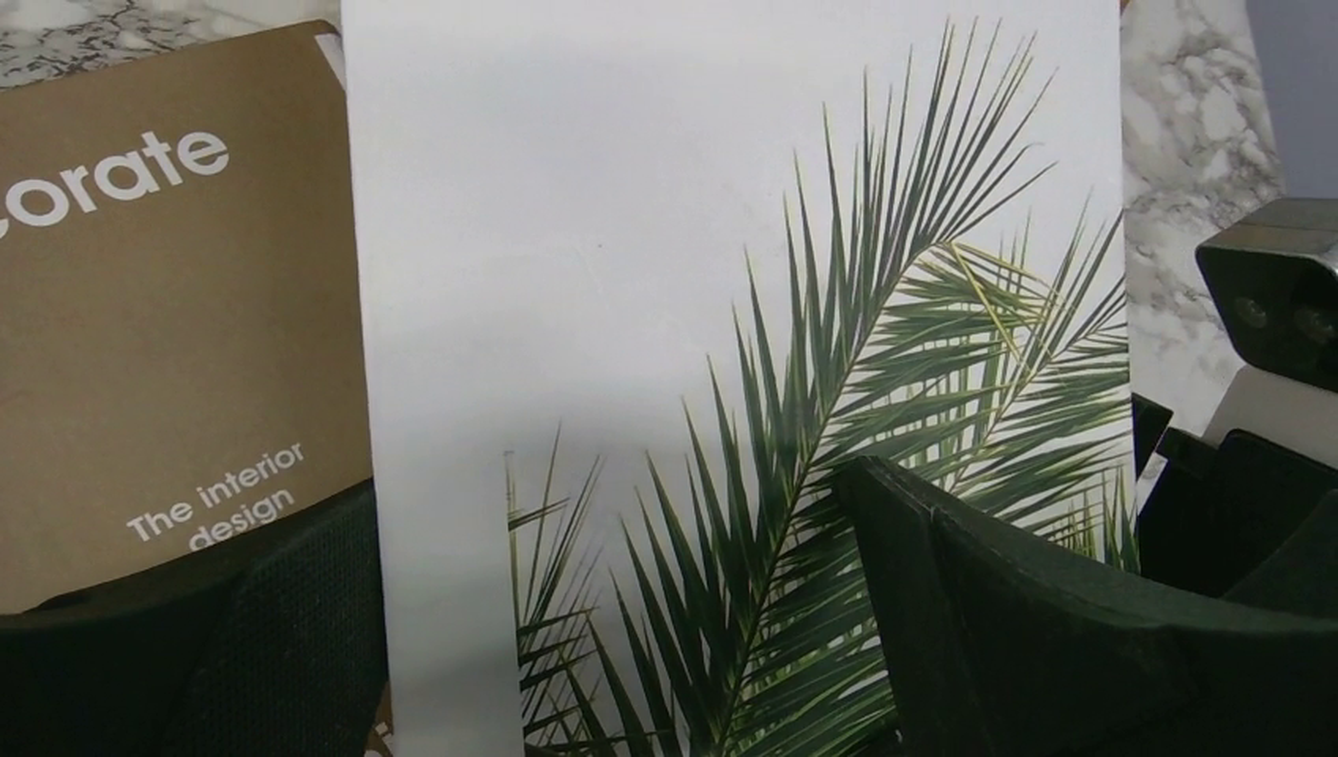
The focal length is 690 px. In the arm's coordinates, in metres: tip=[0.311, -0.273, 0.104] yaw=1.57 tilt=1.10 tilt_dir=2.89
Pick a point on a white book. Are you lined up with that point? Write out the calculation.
White book: at (740, 213)
Spot straight below the gripper: (641, 471)
Error right in the picture: about 0.010 m
Error up in the picture: about 0.052 m
Picture right, in the arm's axes = (cos(yaw), sin(yaw)) = (cos(1.57), sin(1.57)) = (0.001, 1.000)
Picture up, in the arm's axes = (-sin(yaw), cos(yaw)) = (-1.000, 0.001)
Move = error right * picture right + error up * picture up = 0.010 * (0.001, 1.000) + 0.052 * (-1.000, 0.001) = (-0.052, 0.010) m
Target = tip + move = (0.311, -0.273) + (-0.052, 0.010) = (0.259, -0.263) m
Length of the move = sqrt((-0.052)^2 + 0.010^2) = 0.053 m
Lined up (within 0.02 m)? 0.053 >= 0.02, so no
